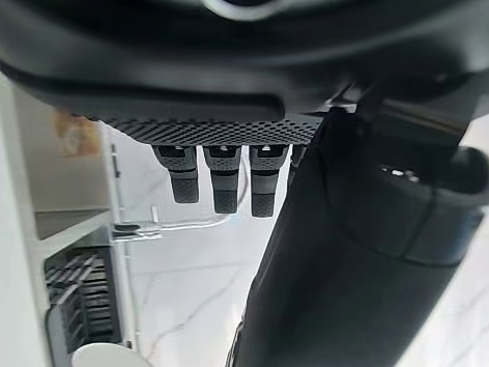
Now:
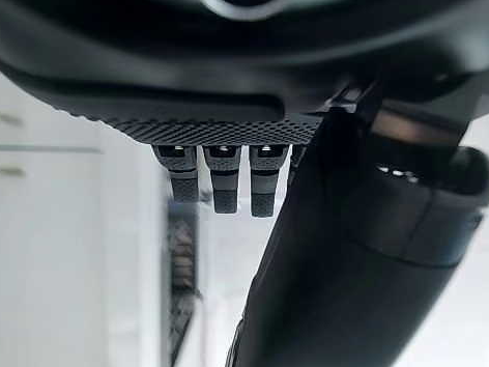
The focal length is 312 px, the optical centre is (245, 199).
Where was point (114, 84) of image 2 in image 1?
on the gripper
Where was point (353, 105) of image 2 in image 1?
on the gripper
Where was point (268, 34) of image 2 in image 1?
on the gripper
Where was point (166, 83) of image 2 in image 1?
on the gripper
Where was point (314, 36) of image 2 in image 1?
on the gripper
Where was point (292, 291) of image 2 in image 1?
on the gripper
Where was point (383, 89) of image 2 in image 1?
on the gripper
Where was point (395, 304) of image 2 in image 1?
on the gripper
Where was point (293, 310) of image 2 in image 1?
on the gripper
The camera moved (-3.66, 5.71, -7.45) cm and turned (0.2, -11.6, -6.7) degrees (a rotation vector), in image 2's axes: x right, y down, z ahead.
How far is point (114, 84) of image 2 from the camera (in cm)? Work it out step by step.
Same point in image 1: it moves with the camera, so can't triangulate
Depth ~ 5.5 cm
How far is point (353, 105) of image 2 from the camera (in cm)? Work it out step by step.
Same point in image 1: it moves with the camera, so can't triangulate
Depth ~ 5.7 cm
